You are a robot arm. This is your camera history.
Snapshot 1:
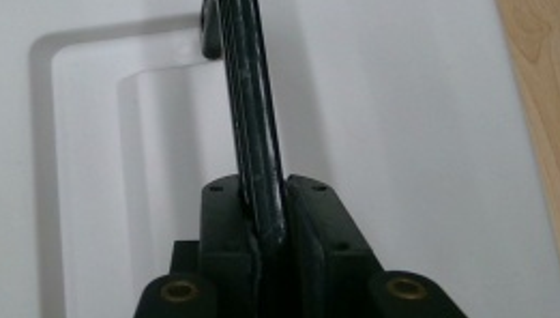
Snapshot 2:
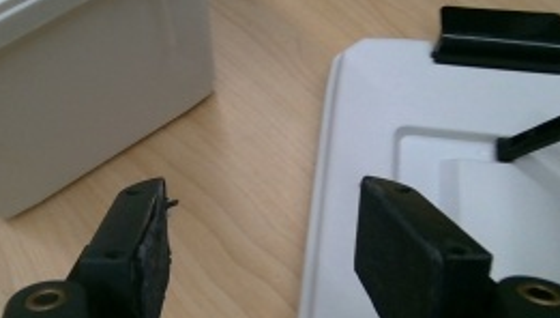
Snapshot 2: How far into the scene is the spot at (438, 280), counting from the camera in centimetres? about 7.2 cm
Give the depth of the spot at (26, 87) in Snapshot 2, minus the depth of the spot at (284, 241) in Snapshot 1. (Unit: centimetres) 9.8 cm
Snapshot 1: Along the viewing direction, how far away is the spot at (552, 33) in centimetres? about 31.3 cm
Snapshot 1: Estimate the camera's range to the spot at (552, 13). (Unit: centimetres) about 31.6 cm
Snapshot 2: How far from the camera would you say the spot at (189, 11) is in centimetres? about 22.2 cm
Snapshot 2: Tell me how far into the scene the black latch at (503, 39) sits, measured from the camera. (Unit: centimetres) about 27.0 cm
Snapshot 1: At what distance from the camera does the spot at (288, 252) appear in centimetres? about 8.9 cm
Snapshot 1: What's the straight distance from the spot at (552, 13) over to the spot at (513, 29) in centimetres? about 2.7 cm
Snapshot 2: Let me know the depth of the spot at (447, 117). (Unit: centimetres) about 26.1 cm
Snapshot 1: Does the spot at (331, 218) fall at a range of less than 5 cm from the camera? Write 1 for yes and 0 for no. 0
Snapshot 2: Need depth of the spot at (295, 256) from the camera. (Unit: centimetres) about 24.8 cm
